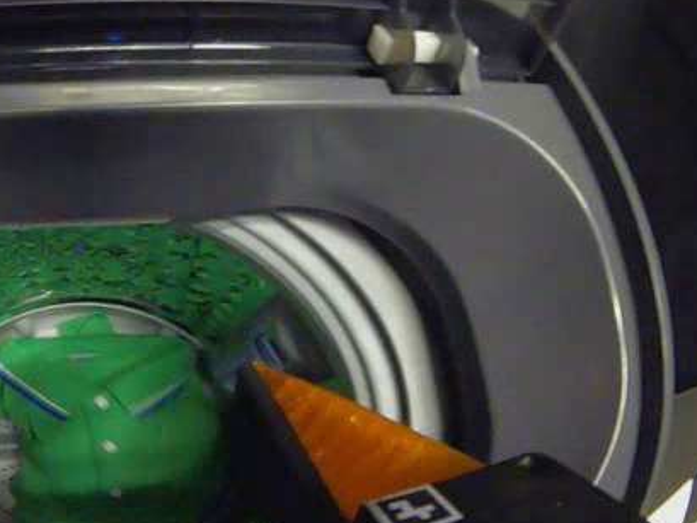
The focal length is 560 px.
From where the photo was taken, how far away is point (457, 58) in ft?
0.568

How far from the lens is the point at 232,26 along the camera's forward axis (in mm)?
155

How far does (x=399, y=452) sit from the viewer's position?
124mm

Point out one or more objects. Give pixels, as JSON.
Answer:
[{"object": "green garment", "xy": [103, 447]}]

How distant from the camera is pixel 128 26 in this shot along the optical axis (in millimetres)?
139

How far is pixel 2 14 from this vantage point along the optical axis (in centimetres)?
11.7

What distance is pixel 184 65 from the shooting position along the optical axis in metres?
0.142

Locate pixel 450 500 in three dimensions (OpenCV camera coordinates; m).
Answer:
(0.024, 0.049, 0.094)

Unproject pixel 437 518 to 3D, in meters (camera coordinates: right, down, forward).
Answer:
(0.021, 0.051, 0.088)

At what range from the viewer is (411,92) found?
16.8cm

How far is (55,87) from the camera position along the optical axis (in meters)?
0.119
